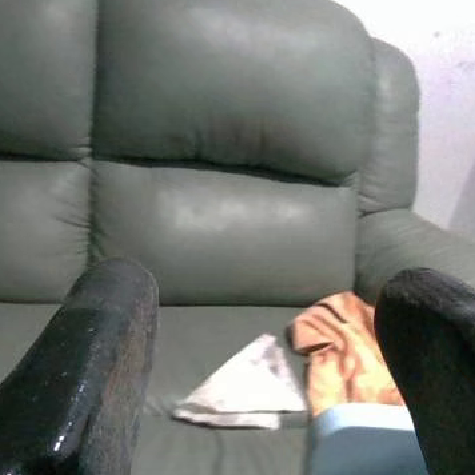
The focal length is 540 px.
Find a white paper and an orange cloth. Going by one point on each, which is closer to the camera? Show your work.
White paper: pixel (240, 388), depth ≈ 77.7 cm
Orange cloth: pixel (340, 351), depth ≈ 86.2 cm
Comparison: 77.7 < 86.2
Closer to the camera: white paper
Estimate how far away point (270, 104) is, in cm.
96.8
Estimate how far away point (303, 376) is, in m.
0.835
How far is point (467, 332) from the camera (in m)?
0.074
